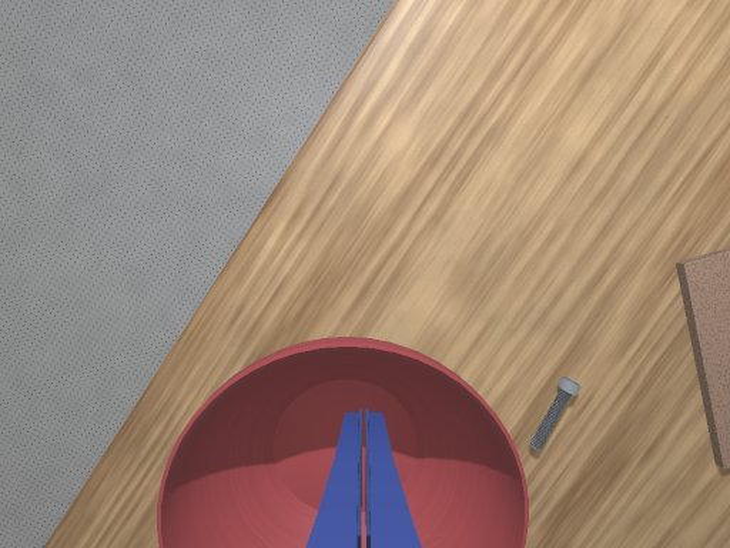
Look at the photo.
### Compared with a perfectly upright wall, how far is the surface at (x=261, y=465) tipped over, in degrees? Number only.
48

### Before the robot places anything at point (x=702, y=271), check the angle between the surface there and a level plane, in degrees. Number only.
0

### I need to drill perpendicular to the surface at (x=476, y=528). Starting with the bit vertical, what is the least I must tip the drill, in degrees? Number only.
63

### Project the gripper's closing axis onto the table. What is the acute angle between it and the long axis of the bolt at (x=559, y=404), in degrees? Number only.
64

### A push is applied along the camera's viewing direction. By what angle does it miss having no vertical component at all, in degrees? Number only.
82

